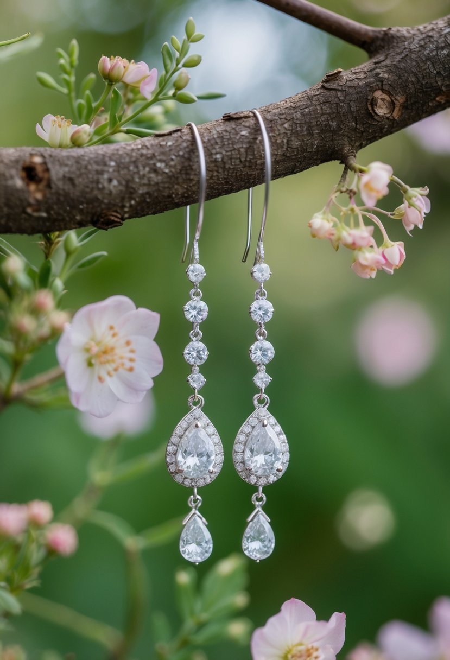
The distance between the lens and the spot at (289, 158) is 14.4 centimetres.
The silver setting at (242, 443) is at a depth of 15.9 centimetres.
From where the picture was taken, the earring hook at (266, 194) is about 15.0 centimetres away.
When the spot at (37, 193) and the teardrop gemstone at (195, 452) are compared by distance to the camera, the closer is the spot at (37, 193).
